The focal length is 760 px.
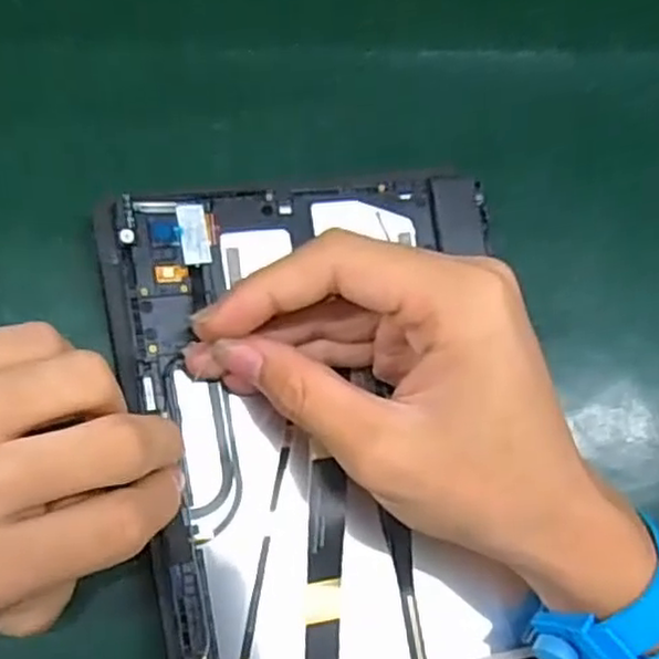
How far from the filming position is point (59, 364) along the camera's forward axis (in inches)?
8.45

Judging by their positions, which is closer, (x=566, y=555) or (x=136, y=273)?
(x=566, y=555)

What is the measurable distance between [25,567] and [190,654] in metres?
0.087

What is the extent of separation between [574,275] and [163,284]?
0.625ft

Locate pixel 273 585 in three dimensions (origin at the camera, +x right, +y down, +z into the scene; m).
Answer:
(-0.021, 0.096, 0.272)

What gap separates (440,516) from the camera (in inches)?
9.52

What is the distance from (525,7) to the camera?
39.5 cm

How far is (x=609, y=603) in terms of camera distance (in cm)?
25.1

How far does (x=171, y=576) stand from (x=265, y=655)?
0.150ft

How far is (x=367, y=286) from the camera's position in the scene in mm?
238

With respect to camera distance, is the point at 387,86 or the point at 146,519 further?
the point at 387,86

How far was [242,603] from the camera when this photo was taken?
268 millimetres

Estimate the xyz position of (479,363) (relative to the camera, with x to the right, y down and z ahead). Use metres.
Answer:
(0.045, 0.011, 0.234)

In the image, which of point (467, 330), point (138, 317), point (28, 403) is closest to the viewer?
point (28, 403)

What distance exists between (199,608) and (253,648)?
0.025 metres

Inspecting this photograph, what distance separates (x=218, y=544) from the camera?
271mm

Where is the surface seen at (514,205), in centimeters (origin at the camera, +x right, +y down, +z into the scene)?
(8.4, -5.4, 36.6)

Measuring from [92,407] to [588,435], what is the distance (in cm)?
23.3

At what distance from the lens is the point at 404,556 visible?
0.285 meters

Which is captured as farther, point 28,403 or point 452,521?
point 452,521

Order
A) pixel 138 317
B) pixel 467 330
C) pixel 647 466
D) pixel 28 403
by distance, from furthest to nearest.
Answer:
pixel 647 466 > pixel 138 317 > pixel 467 330 > pixel 28 403

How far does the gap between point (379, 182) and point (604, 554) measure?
16.8 centimetres

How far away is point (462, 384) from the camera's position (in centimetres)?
23.6
